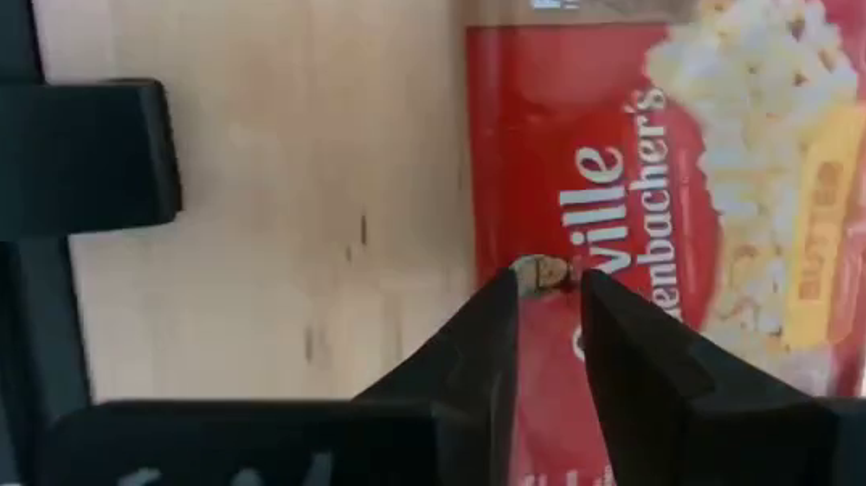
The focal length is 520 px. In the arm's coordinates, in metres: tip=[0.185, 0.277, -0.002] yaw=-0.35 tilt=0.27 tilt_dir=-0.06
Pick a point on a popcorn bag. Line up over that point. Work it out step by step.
Popcorn bag: pixel (696, 34)
Going straight down, the gripper lands at: (554, 289)
Offset right in the image ≈ 0.030 m
Offset up in the image ≈ 0.051 m
Image right, in the arm's axes = (cos(yaw), sin(yaw)) = (cos(-0.35), sin(-0.35)) = (0.939, -0.343)
Image up, in the arm's axes = (-sin(yaw), cos(yaw)) = (0.343, 0.939)
Move = offset right × image right + offset up × image up = 0.030 × (0.939, -0.343) + 0.051 × (0.343, 0.939) = (0.046, 0.038) m
Target = tip + move = (0.185, 0.277) + (0.046, 0.038) = (0.231, 0.315) m
Distance to move = √(0.046² + 0.038²) = 0.060 m
Lined up before the move (within 0.02 m)? 0.060 ≥ 0.02, so no
